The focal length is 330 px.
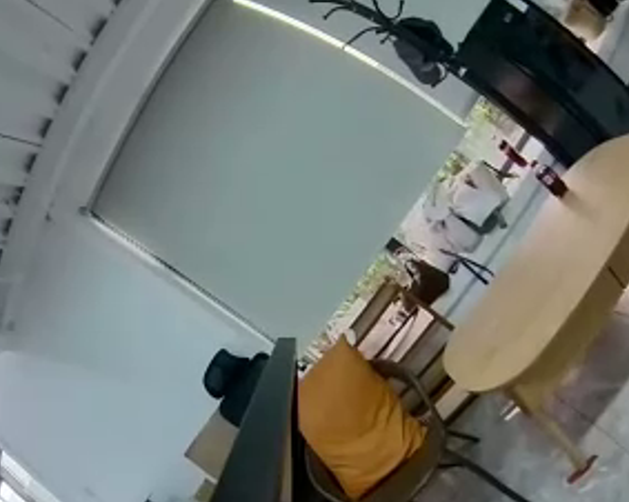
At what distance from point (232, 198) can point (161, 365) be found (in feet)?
3.757

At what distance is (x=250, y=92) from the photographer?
2072 millimetres

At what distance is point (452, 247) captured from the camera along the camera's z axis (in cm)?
186.5

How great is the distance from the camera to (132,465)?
74.51 inches

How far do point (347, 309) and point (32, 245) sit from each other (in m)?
2.193

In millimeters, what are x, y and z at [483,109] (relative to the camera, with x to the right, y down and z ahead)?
(1074, -927, 2133)

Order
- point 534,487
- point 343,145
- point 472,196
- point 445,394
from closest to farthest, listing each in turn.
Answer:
point 534,487
point 445,394
point 472,196
point 343,145

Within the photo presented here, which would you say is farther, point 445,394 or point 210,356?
point 210,356

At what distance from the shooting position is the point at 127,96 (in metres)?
2.013

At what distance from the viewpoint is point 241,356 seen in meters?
1.728

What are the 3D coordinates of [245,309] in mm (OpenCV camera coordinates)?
(-430, 362, 2071)

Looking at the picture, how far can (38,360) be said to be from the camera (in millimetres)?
1919

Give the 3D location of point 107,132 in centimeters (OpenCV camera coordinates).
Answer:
(-131.4, -86.0, 201.8)

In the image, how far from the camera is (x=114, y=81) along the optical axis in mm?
1911

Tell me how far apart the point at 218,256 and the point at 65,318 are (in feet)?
3.902

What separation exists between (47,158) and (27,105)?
0.366 m

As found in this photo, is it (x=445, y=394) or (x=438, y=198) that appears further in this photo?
(x=438, y=198)

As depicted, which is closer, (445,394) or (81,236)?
(445,394)

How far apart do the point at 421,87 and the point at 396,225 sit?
84.5cm

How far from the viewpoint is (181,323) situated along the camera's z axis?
6.158 feet

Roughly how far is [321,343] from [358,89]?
155.6cm

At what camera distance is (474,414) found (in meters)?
1.428

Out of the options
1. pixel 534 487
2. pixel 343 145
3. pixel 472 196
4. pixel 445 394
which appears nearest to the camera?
pixel 534 487
